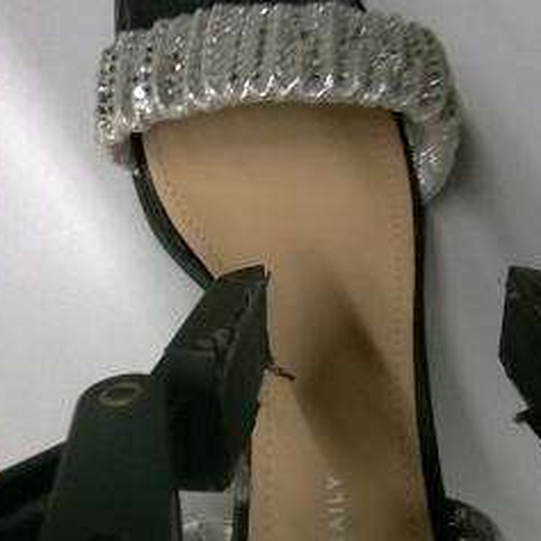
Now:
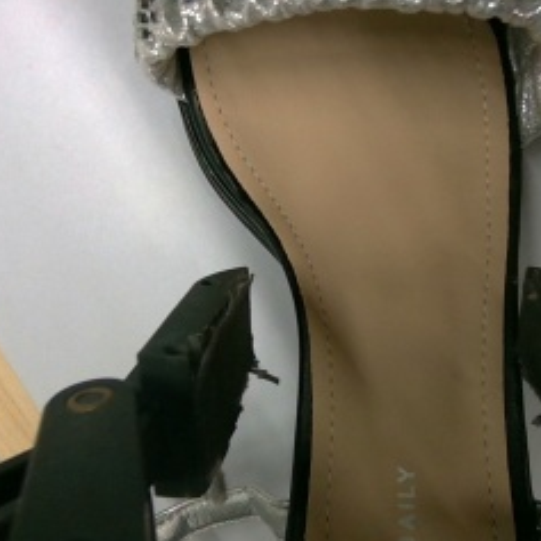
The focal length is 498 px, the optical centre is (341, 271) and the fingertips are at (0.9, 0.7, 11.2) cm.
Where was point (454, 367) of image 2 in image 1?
[372, 387]
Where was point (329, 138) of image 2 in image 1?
[262, 201]
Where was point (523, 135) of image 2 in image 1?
[423, 194]
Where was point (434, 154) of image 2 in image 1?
[350, 211]
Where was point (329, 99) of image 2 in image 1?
[261, 169]
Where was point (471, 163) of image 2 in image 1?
[380, 217]
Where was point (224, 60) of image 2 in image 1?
[172, 142]
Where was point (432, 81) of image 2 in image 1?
[345, 152]
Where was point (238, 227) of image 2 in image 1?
[186, 281]
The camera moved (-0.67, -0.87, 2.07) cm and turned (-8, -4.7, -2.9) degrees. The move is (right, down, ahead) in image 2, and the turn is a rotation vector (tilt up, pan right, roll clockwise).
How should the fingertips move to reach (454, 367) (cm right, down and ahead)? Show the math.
Same point in image 1: (372, 387)
Lens distortion: small
With the camera's turn undone = (372, 387) rotated by (8, 4.7, 2.9) degrees = (408, 319)
Shift in y = 319 - 367 = -48 px
Pixels from centre = 319 - 271 = 48 px
Depth = (focal length * move down - pixels from centre * move ahead) / shift = (498 * (-0.87) - 48 * 2.07) / (-48) = (-433.26 - 99.36) / (-48) = -532.62 / (-48) = 11.1 cm
Right of the camera = (x - centre x) * depth / focal length = (454 - 341) * 11.1 / 498 = 2.5 cm
Down from the camera = (y - centre y) * depth / focal length = (367 - 271) * 11.1 / 498 = 2.1 cm
From the fingertips = (right, down, depth) - fingertips = (2.5, 2.1, 11.1) - (0.9, 0.7, 11.2) = (1.6, 1.4, -0.1) cm
Between the fingers? maybe
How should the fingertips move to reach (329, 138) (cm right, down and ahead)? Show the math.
Same point in image 1: (262, 201)
Lens distortion: small
With the camera's turn undone = (262, 201) rotated by (8, 4.7, 2.9) degrees = (307, 126)
Shift in x = 307 - 329 = -22 px
Pixels from centre = 307 - 341 = -34 px
Depth = (focal length * move right - pixels from centre * move ahead) / shift = (498 * (-0.67) - (-34) * 2.07) / (-22) = (-333.66 - (-70.38)) / (-22) = -263.28 / (-22) = 12.0 cm
Right of the camera = (x - centre x) * depth / focal length = (329 - 341) * 12.0 / 498 = -0.3 cm
Down from the camera = (y - centre y) * depth / focal length = (138 - 271) * 12.0 / 498 = -3.2 cm
From the fingertips = (right, down, depth) - fingertips = (-0.3, -3.2, 12.0) - (0.9, 0.7, 11.2) = (-1.2, -3.9, 0.8) cm
Between the fingers? no
